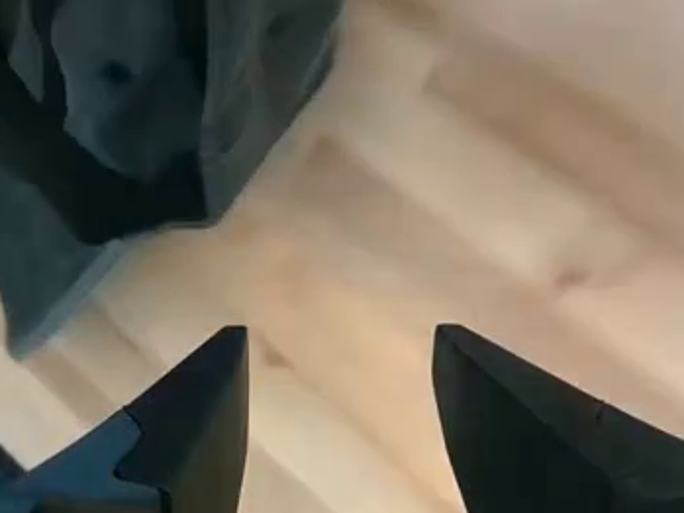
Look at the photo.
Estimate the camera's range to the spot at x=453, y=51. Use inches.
7.7 inches.
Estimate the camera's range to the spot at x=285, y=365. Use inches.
10.2 inches.
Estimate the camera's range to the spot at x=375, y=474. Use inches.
10.2 inches.
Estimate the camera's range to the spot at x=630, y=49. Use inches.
7.0 inches.
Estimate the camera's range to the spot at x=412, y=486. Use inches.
10.0 inches.
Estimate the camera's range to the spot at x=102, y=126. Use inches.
9.4 inches.
